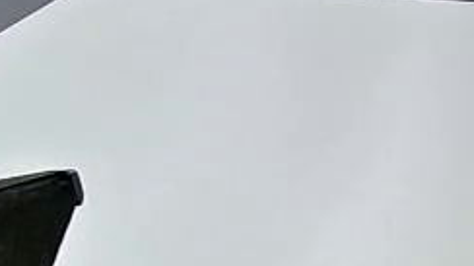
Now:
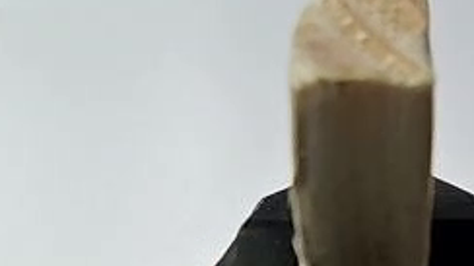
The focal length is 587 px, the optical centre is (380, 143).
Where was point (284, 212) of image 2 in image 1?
on the gripper
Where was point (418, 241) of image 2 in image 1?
on the gripper
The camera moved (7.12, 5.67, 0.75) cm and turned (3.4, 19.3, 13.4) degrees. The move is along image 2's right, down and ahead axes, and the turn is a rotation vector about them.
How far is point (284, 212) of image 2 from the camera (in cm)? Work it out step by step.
In image 1: it moves with the camera, so can't triangulate
Depth ≈ 7.8 cm
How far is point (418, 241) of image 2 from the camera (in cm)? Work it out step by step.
In image 1: it moves with the camera, so can't triangulate
Depth ≈ 5.7 cm
